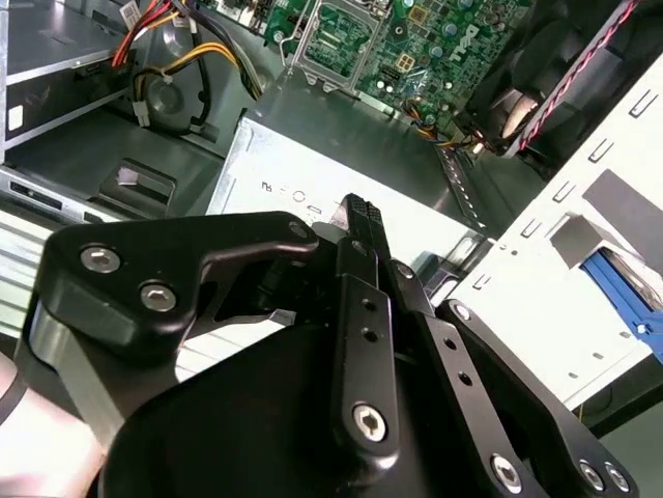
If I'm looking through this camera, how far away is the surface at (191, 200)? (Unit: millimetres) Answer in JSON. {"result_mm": 292}
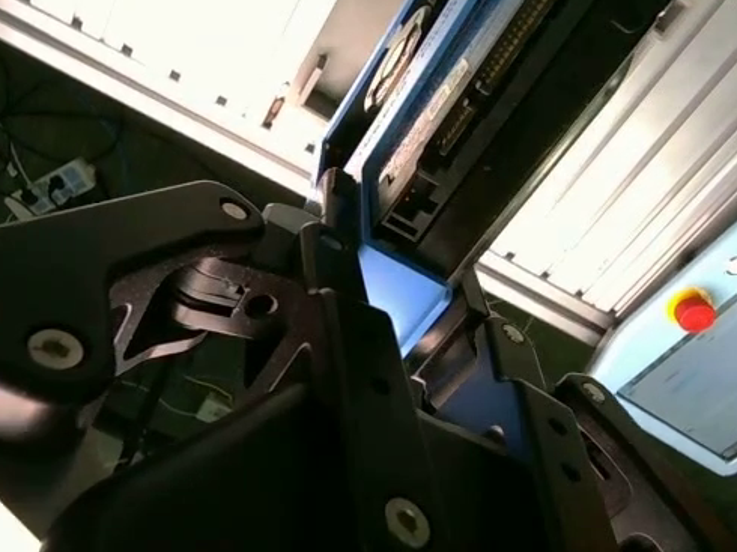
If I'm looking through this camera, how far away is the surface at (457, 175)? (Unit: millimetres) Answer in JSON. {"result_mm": 131}
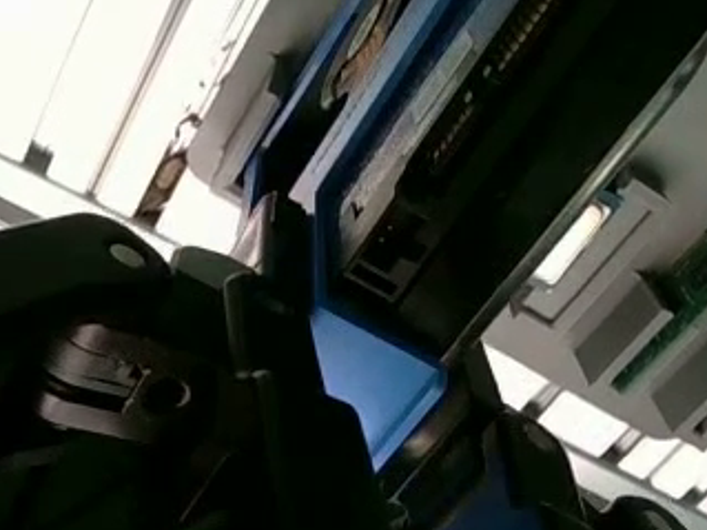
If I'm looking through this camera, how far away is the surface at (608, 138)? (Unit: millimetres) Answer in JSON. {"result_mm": 124}
